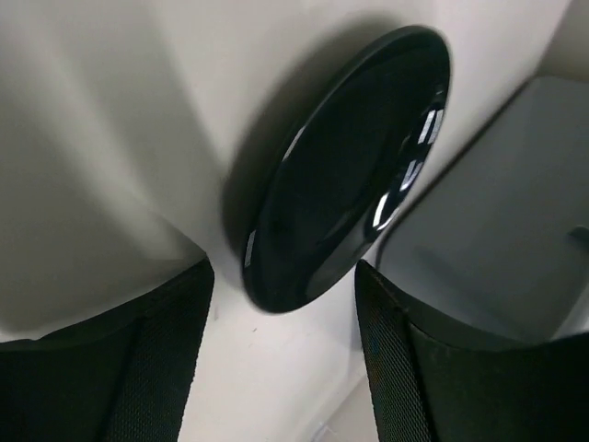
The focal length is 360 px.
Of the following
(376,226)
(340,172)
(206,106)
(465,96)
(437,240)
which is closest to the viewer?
(206,106)

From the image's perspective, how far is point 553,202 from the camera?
11.64 inches

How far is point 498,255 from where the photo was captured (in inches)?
11.03

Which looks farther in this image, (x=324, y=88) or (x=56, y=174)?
(x=324, y=88)

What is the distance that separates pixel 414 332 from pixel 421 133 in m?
0.148

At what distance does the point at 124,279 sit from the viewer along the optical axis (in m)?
0.115

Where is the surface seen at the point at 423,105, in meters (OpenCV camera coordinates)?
(0.064, -0.059, 0.177)

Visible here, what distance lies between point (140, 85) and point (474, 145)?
352 millimetres

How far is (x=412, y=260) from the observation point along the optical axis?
0.996ft

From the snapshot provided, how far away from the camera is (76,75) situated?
0.072 metres

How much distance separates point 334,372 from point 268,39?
1.689 ft

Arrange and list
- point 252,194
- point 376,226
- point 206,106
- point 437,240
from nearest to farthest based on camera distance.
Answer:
point 206,106 < point 252,194 < point 376,226 < point 437,240

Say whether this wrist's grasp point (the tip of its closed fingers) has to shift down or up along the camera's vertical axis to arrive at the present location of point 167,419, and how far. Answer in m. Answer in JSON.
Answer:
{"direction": "down", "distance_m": 0.038}

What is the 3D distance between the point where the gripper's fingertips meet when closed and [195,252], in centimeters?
3.5

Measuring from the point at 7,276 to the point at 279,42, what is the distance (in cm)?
9.5

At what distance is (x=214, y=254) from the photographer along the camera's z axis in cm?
14.3

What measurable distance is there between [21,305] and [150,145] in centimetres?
5.4

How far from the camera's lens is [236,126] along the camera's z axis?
11.3 cm

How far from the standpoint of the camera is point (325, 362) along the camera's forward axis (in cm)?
44.1

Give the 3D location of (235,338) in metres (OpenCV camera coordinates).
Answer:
(-0.033, 0.063, 0.199)

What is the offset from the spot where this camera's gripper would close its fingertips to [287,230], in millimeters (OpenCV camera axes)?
(3, -14, 6)

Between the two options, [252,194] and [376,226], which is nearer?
[252,194]

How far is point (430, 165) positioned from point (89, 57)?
27.8 centimetres

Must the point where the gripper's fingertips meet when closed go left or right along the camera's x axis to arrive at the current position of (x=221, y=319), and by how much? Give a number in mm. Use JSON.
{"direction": "left", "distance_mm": 30}

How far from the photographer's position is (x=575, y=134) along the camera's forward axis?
1.093 feet

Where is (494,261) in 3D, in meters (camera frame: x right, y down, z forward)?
(0.155, 0.029, 0.278)
